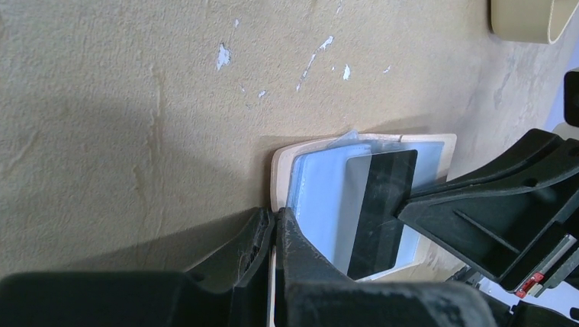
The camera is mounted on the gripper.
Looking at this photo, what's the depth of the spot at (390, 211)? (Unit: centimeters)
That's 20.7cm.
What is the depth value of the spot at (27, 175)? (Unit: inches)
About 3.4in.
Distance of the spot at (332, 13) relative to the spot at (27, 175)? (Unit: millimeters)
~125mm
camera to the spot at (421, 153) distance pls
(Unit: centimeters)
I'd say 21.6cm.
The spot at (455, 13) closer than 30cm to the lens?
Yes.
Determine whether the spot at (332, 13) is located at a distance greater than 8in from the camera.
No.
